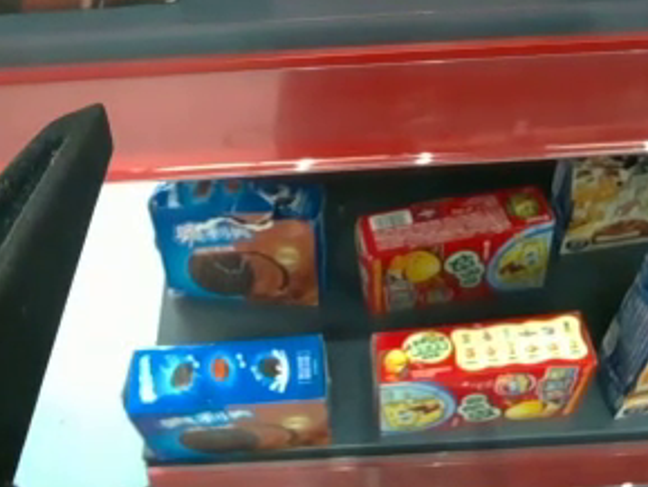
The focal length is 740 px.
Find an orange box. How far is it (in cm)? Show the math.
Pixel: (483, 371)
Endpoints: (378, 384), (594, 361)
Size in pixels = √((594 − 378)² + (384 − 361)²) = 217 px
Physical size ≈ 14.1 cm
Depth = focal length × physical size / size in pixels = 740 × 14.1 / 217 = 48.1 cm
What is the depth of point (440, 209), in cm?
54.5
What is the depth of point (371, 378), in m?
0.55
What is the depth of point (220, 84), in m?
0.22
